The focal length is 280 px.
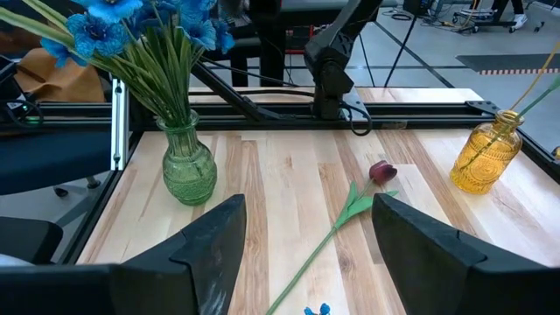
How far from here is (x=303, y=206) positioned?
42.0cm

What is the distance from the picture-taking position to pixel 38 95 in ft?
3.085

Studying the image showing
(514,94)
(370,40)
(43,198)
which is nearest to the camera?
(43,198)

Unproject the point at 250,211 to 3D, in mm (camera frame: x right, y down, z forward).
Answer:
(-47, 75, 409)

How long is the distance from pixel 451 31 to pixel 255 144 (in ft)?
15.726

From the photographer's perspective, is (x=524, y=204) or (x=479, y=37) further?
(x=479, y=37)

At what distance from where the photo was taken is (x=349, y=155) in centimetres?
51.3

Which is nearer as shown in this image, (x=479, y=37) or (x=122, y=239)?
(x=122, y=239)

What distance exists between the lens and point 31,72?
0.949 meters

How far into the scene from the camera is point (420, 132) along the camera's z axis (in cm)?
57.8

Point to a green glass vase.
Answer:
[188, 169]

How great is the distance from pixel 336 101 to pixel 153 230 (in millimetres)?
383

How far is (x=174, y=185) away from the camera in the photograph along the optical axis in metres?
0.386

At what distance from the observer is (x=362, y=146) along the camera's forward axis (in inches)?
21.06

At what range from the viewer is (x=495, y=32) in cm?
412.1

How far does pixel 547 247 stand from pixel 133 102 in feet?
2.220

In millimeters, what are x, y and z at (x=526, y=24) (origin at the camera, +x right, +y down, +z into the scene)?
(3840, -2136, 4442)

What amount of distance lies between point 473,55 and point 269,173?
13.099ft
